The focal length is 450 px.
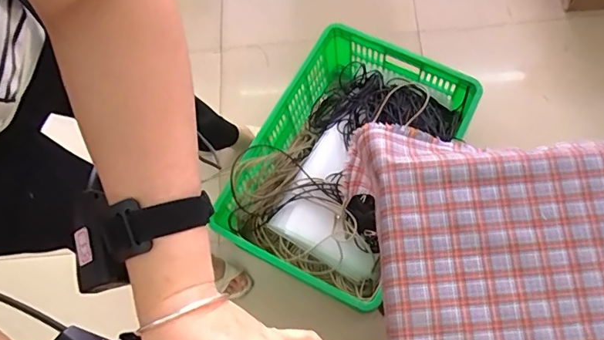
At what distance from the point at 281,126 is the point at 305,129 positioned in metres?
0.112

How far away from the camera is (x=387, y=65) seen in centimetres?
124.3

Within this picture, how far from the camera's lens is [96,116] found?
0.993ft

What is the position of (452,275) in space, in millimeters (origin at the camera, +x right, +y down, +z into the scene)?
(126, 89, 368)

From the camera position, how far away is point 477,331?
34.9 cm

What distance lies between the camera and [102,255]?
1.067 ft

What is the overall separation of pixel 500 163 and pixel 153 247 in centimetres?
29.6

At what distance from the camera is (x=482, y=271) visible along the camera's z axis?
0.367 m

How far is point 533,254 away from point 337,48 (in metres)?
1.033

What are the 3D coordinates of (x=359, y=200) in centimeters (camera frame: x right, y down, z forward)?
(13.2, 7.2, 103.4)

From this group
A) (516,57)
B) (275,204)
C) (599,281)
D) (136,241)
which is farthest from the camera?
(516,57)

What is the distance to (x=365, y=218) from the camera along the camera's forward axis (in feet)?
3.359

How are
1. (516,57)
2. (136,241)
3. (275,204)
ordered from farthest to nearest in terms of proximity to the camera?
(516,57) → (275,204) → (136,241)

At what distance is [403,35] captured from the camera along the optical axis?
155.5cm

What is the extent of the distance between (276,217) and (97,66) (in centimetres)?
81.9

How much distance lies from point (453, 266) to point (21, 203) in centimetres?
49.8

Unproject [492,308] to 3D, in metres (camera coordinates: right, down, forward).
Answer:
(0.156, 0.113, 0.355)

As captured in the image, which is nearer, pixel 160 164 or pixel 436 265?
pixel 160 164

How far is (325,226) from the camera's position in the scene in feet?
3.429

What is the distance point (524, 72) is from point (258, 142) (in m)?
0.862

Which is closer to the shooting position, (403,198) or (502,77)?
(403,198)

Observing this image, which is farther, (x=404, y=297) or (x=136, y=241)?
(x=404, y=297)

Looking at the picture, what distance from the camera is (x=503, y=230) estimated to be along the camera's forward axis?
37.7 centimetres
